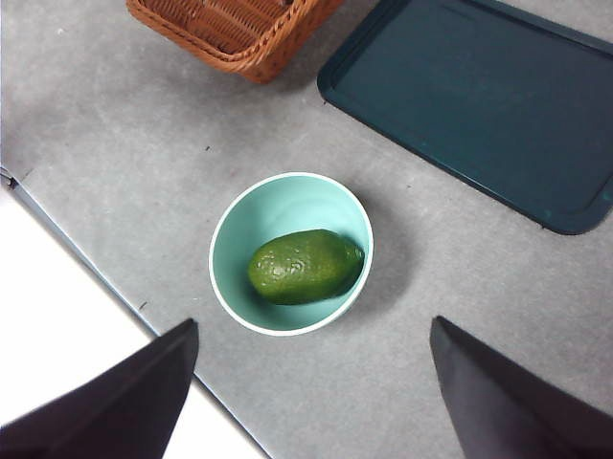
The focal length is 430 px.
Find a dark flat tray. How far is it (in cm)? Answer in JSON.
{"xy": [479, 96], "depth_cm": 36.7}
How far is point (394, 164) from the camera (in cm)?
36.6
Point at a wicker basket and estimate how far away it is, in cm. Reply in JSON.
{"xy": [240, 32], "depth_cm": 45.6}
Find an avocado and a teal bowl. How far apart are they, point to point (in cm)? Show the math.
Avocado: pixel (305, 267), depth ≈ 29.9 cm
Teal bowl: pixel (231, 223), depth ≈ 32.4 cm
Offset across the image ≈ 6.4 cm
Depth offset = 32.4 − 29.9 = 2.5 cm
Total distance = √(offset across the image² + depth offset²) = √(6.4² + 2.5²) = 6.9 cm
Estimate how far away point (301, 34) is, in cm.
41.8
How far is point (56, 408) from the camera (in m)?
0.077
